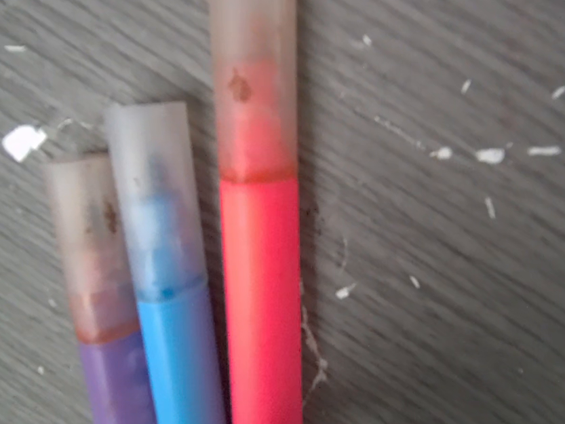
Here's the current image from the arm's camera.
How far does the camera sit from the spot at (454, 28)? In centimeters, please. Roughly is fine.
8 centimeters
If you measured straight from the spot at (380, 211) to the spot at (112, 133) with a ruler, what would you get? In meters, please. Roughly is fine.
0.05 meters
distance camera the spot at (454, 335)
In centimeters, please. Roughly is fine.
9 centimeters
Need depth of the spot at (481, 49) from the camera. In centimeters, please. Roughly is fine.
8 centimeters
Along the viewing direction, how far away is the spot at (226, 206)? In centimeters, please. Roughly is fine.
9 centimeters
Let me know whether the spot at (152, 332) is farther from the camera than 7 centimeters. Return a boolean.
true
